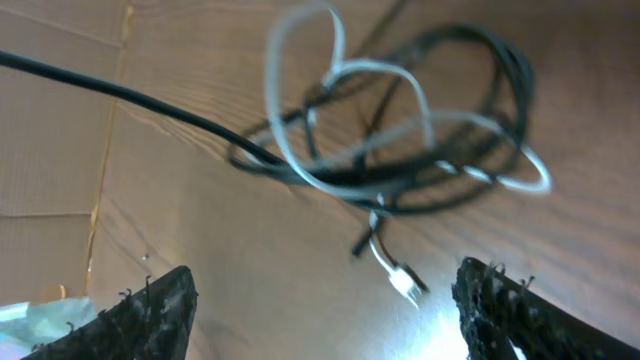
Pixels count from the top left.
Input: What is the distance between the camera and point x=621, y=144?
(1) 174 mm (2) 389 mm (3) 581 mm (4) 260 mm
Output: (1)
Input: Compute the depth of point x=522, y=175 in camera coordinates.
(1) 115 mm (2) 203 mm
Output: (2)
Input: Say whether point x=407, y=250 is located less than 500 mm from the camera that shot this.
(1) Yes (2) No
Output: (1)
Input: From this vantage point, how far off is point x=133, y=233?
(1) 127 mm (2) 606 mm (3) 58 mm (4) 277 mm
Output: (2)
